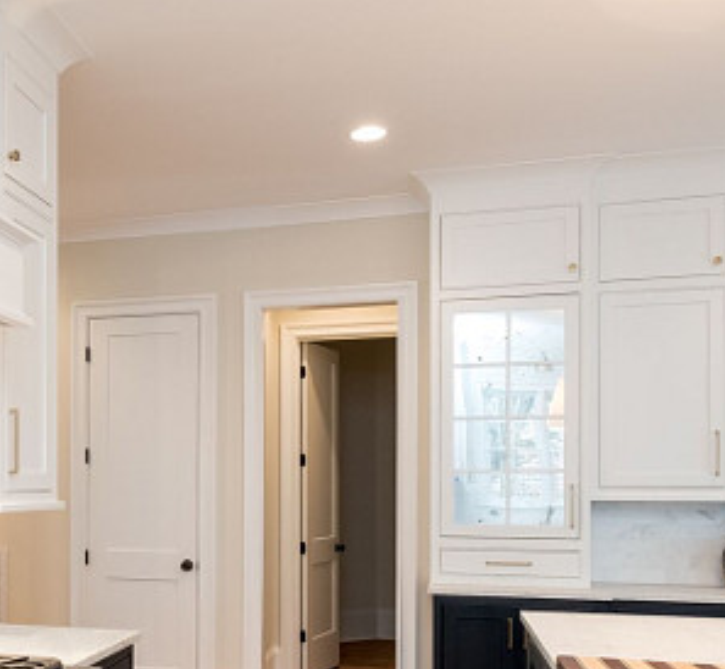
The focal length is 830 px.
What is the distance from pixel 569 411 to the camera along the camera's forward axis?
3.75m

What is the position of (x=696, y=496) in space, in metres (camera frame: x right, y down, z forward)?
(1.44, 0.72, 3.60)

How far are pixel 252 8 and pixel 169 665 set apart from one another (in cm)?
319

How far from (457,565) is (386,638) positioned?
325 cm

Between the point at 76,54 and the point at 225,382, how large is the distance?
1.95m

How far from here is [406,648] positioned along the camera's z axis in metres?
4.00

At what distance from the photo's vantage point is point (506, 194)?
156 inches

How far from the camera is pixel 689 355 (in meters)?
3.70

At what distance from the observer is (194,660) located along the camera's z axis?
4.13 m

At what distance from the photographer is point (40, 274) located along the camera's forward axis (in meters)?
2.46

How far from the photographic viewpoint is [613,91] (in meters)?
3.24

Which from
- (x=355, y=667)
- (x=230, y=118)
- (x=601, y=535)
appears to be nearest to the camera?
(x=230, y=118)

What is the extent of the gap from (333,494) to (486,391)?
2.29m

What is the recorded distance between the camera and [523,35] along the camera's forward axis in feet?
9.30

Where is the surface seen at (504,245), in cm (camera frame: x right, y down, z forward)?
(63, -37, 394)

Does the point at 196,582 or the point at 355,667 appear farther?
the point at 355,667

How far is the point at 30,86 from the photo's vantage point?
100 inches

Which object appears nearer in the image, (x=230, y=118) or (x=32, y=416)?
(x=32, y=416)

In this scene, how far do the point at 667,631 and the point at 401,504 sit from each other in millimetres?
2075

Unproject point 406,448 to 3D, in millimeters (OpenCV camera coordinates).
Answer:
(213, 582, 4087)

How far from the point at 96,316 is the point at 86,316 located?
0.06 m

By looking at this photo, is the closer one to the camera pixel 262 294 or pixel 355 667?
pixel 262 294

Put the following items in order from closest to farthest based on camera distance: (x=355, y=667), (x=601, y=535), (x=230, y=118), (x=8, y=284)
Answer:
1. (x=8, y=284)
2. (x=230, y=118)
3. (x=601, y=535)
4. (x=355, y=667)
